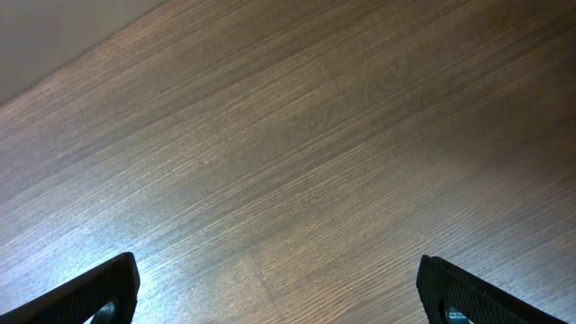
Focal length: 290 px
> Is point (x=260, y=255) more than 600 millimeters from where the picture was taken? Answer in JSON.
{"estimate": false}
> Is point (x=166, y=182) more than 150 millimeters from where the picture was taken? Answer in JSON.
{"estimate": true}
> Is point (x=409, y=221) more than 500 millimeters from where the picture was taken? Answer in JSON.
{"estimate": false}
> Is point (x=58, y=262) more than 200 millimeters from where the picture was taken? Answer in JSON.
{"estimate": true}
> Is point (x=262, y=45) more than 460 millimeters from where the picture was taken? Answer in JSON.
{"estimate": false}
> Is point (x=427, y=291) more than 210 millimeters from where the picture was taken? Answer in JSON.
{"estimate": false}
